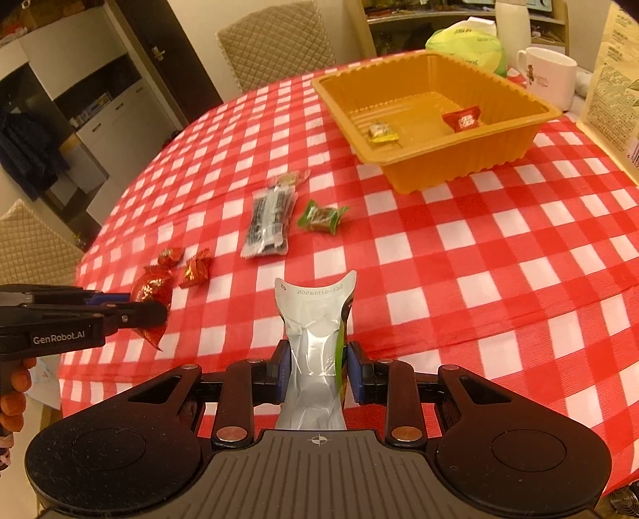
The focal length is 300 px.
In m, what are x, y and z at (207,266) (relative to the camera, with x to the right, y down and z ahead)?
(-0.118, -0.010, 0.299)

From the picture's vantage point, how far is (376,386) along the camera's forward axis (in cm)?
9.3

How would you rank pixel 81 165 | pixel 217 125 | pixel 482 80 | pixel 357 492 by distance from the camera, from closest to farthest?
pixel 357 492, pixel 482 80, pixel 217 125, pixel 81 165

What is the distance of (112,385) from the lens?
0.251m

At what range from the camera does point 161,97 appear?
2.418 meters

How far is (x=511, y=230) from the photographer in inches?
8.48

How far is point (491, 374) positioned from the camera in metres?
0.162

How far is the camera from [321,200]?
0.303 m

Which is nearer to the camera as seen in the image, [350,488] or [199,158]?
[350,488]

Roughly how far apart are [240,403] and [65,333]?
0.404 ft

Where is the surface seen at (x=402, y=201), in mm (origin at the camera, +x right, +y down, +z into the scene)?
(79, -71, 269)

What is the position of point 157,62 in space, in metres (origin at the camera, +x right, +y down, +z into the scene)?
(-1.706, -2.253, 2.194)

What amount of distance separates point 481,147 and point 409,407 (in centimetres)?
25.0

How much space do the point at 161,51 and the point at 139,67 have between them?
0.922 feet

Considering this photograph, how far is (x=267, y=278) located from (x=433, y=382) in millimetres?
202

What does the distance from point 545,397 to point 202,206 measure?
0.416m

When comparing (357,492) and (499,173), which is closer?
(357,492)

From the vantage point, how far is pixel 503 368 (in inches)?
6.32

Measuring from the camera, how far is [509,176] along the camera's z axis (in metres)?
0.246

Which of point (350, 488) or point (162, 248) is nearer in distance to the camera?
point (350, 488)

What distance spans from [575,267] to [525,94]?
0.190 metres

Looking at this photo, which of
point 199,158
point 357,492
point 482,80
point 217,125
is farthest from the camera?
point 217,125

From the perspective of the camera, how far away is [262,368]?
96 millimetres
